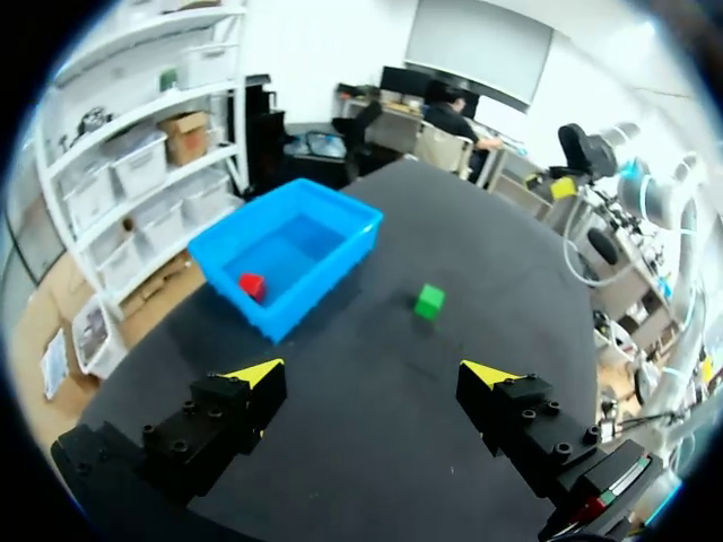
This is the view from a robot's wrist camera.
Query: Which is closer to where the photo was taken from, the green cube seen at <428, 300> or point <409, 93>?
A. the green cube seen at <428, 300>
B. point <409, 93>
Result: A
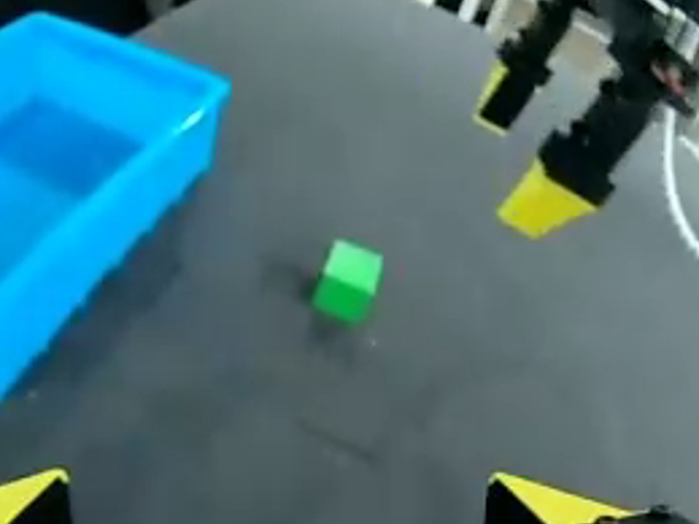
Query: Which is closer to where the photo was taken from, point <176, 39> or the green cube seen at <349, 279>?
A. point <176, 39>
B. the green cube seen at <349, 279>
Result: B
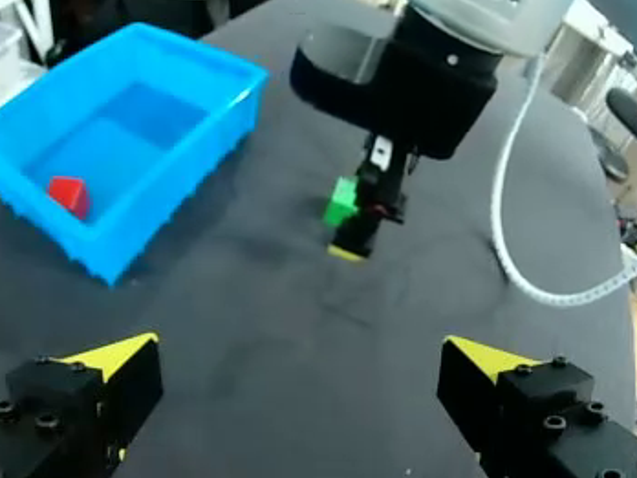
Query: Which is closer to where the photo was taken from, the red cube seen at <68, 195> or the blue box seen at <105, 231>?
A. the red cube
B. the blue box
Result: B
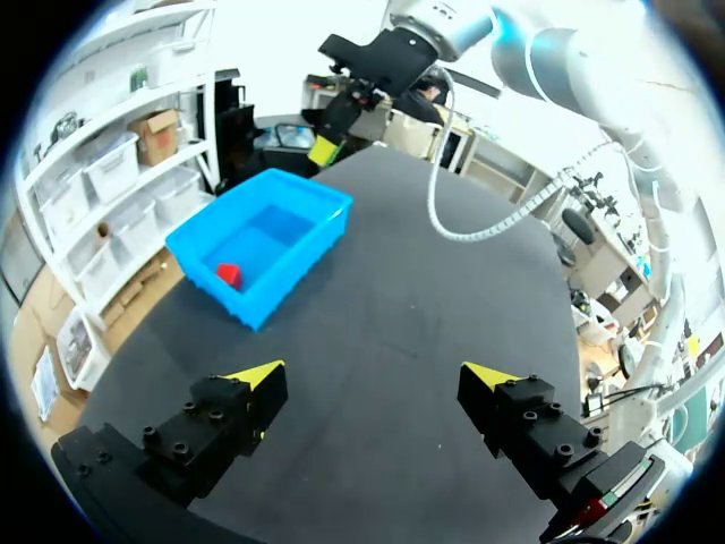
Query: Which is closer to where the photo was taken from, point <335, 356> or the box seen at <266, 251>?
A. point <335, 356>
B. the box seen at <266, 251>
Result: A
